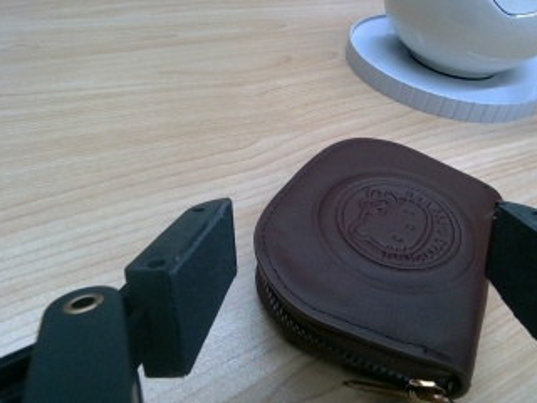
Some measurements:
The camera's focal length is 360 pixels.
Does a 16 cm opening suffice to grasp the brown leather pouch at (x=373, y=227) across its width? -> yep
